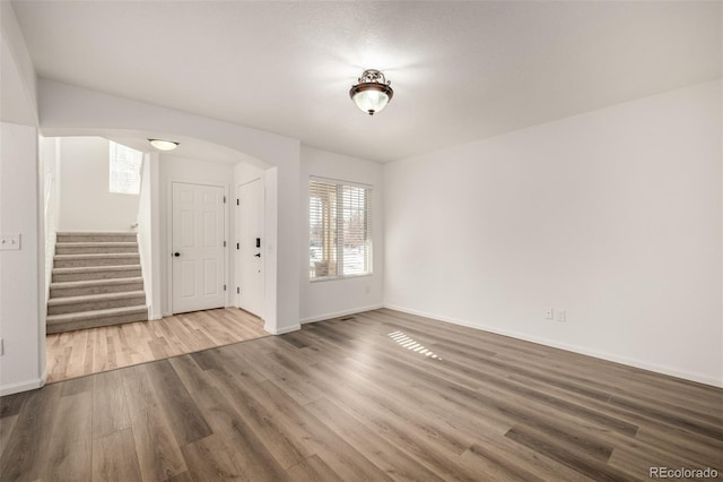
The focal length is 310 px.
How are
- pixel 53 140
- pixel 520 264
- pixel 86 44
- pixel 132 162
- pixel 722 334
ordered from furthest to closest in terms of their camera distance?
pixel 132 162
pixel 53 140
pixel 520 264
pixel 722 334
pixel 86 44

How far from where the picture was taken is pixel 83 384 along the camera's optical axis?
9.07 ft

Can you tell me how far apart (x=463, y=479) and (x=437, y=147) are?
4.18 m

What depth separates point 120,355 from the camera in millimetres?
3404

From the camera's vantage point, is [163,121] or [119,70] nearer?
[119,70]

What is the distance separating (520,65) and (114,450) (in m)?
3.91

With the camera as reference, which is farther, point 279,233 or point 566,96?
point 279,233

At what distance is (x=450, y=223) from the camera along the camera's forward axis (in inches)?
188

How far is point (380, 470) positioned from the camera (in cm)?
176

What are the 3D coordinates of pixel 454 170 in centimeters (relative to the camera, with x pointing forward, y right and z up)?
(470, 141, 107)

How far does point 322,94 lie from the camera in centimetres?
299

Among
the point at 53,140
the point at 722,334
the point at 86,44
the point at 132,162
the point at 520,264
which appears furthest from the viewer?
the point at 132,162

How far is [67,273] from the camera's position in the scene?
4879 millimetres

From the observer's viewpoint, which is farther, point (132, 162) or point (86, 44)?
point (132, 162)

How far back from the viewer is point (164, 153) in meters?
4.96

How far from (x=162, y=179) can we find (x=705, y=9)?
20.3ft

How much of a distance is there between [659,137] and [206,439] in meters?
4.63

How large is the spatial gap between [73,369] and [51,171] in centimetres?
474

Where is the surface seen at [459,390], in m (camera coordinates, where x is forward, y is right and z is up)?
(2.67, 0.84, -1.28)

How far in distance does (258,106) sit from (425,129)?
2.03m

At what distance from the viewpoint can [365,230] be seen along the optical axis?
565 cm

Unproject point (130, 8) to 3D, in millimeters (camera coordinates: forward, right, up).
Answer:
(1883, -1397, 1404)

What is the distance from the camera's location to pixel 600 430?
212 centimetres
